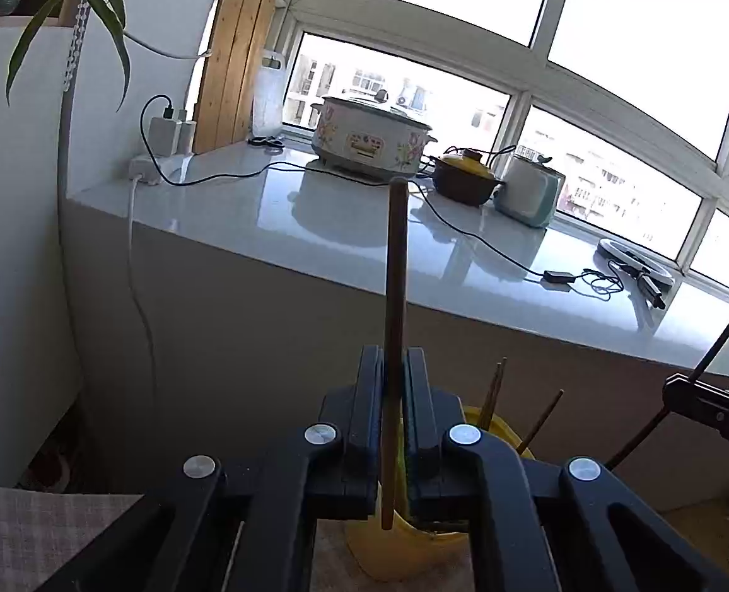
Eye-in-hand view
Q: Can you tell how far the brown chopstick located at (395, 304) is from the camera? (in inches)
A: 4.5 in
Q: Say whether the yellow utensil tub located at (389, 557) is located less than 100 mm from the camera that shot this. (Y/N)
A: N
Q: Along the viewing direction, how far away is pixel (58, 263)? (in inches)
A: 15.1 in
